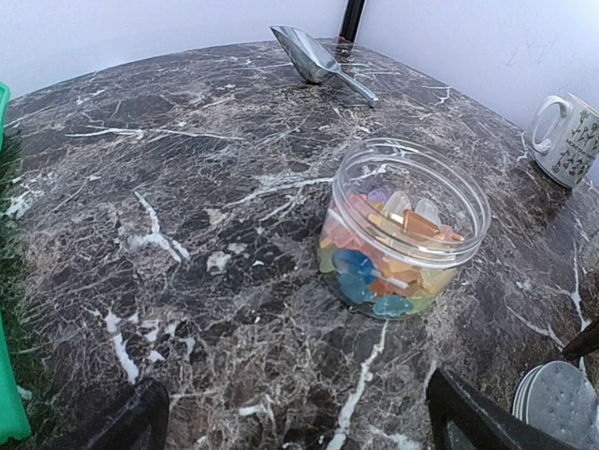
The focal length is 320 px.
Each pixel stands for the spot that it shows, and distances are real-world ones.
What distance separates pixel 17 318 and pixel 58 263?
0.135 feet

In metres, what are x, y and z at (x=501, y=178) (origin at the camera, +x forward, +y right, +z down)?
(0.314, 0.241, -0.055)

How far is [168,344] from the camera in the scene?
5.33 inches

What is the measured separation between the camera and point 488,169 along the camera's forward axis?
0.322m

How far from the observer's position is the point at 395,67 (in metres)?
0.565

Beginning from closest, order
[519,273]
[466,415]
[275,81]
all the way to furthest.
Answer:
[466,415], [519,273], [275,81]

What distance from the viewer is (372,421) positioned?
4.89 inches

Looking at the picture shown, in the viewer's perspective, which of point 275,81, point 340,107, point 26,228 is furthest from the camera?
point 275,81

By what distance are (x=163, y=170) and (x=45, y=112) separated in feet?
0.641

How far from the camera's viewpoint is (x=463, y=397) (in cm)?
7.1

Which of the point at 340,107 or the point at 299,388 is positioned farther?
the point at 340,107

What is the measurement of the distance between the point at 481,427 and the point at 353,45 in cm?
74.8

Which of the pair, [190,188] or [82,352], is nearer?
[82,352]

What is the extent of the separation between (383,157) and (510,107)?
1.905ft

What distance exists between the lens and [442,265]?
0.128 m

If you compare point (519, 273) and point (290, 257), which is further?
point (519, 273)

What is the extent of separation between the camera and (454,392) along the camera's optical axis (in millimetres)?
76

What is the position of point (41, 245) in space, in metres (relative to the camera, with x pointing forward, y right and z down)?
(0.156, -0.154, 0.012)

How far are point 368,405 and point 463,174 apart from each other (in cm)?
25.8

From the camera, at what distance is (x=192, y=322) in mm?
146

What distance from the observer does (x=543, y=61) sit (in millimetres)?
444

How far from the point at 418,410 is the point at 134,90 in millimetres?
390

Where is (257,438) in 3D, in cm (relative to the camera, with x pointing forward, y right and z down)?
(11.3, -1.4, 8.8)
